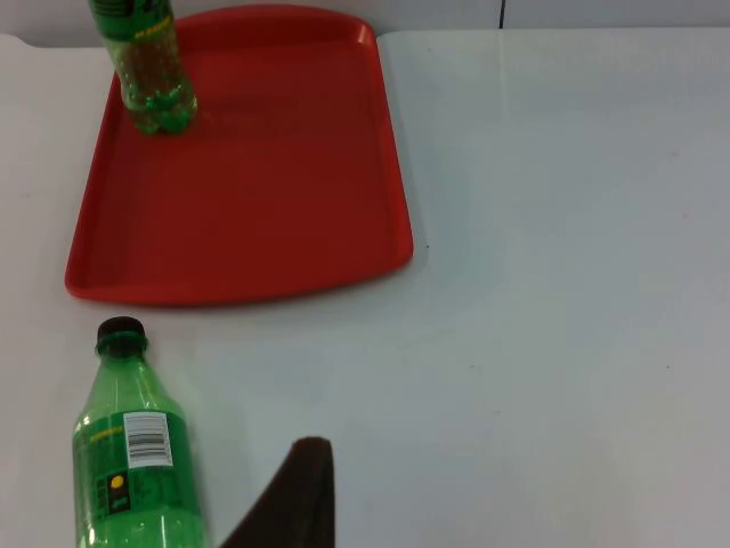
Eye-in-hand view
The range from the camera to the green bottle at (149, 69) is 23.3 inches.
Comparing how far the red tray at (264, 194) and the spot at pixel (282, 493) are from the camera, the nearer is the spot at pixel (282, 493).
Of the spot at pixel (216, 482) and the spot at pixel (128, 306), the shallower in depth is the spot at pixel (216, 482).
